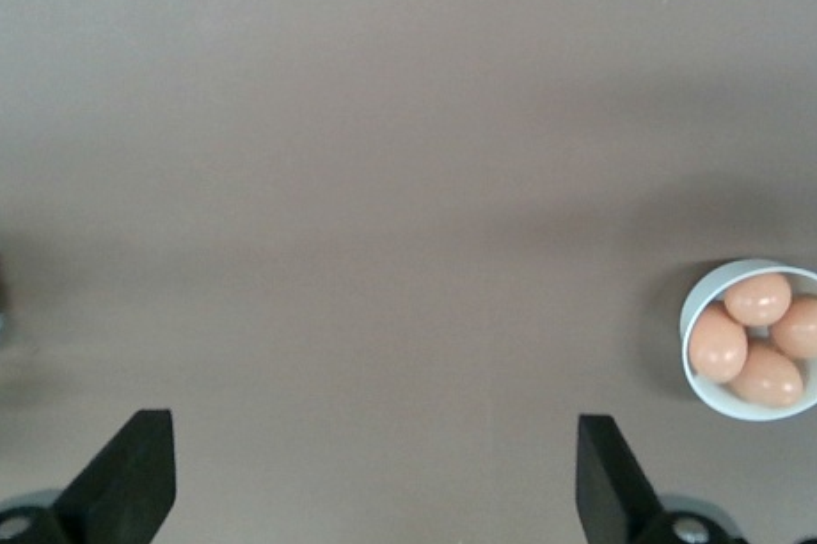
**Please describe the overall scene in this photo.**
The photo shows a mostly empty, plain greyish-brown surface, with a round white bowl of brown eggs at the right edge. Two black gripper fingers reach in from the bottom of the view. A small part of a dark object, too little to identify, is visible at the left edge.

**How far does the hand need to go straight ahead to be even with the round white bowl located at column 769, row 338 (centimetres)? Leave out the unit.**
32.3

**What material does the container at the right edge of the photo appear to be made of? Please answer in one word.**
Plastic

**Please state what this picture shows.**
The picture shows a white bowl of brown eggs on a plain surface, with two dark gripper fingers in the foreground.

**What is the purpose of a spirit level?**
A spirit level is used to check whether a surface is perfectly horizontal or vertical.

